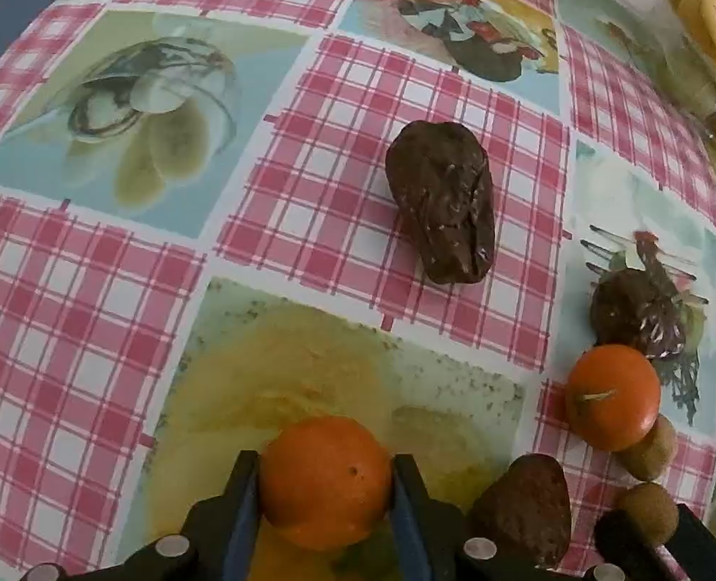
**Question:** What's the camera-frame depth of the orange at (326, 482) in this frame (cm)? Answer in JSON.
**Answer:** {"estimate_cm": 9.1}

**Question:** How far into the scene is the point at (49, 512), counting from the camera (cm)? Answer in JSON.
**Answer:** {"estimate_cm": 9.8}

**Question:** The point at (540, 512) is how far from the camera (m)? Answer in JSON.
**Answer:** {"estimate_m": 0.104}

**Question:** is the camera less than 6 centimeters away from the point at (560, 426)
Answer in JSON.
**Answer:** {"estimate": false}

